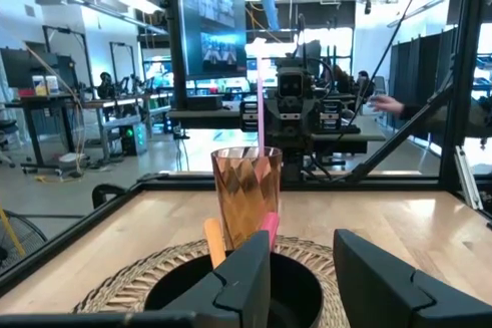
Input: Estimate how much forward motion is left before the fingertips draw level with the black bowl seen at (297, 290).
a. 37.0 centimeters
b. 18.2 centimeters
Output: b.
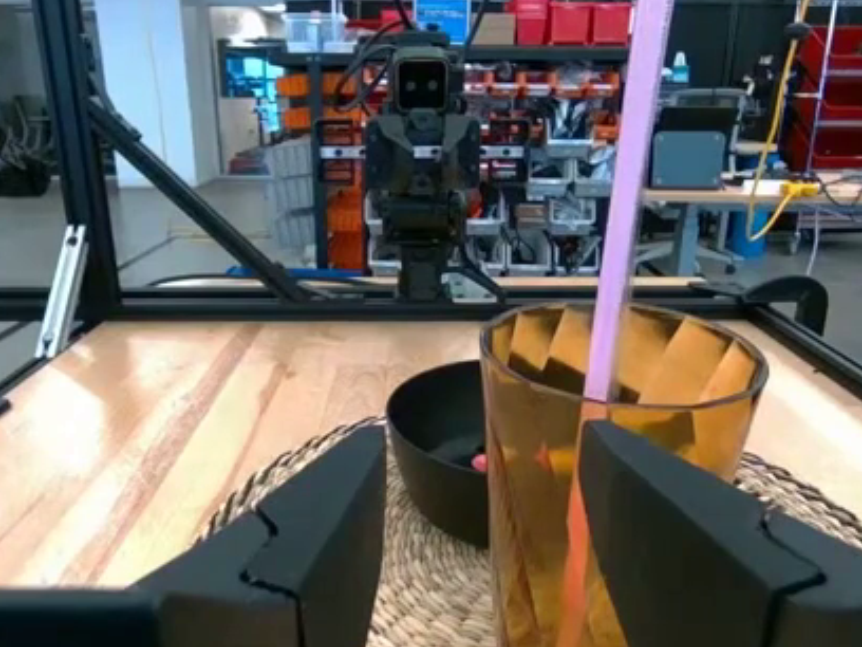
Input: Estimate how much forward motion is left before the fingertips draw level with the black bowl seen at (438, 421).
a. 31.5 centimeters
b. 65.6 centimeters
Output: a.
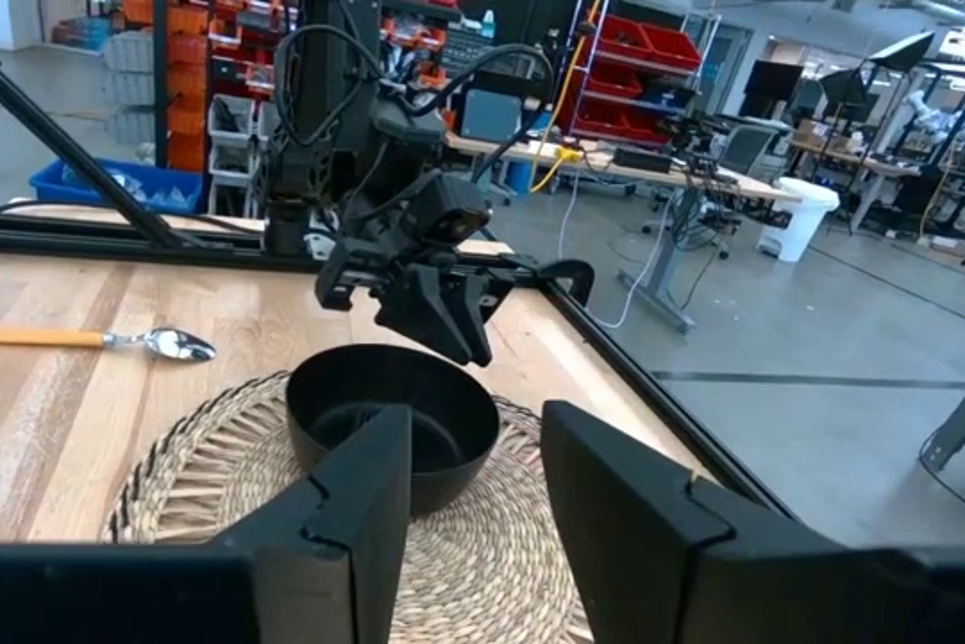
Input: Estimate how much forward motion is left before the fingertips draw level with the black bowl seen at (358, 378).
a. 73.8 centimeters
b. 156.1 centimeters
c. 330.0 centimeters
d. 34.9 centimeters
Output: d.
